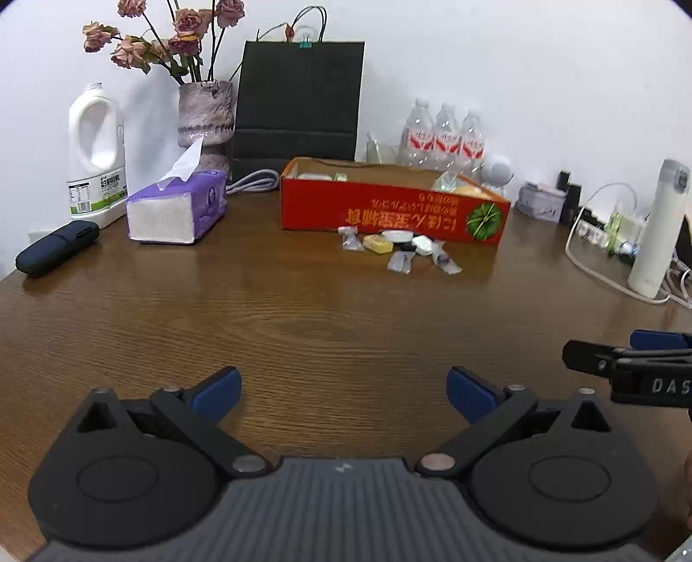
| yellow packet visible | yes |
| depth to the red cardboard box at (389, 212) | 16.3 inches |
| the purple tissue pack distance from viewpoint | 13.1 inches |
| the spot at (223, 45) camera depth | 22.3 inches |
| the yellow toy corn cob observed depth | not in the image |
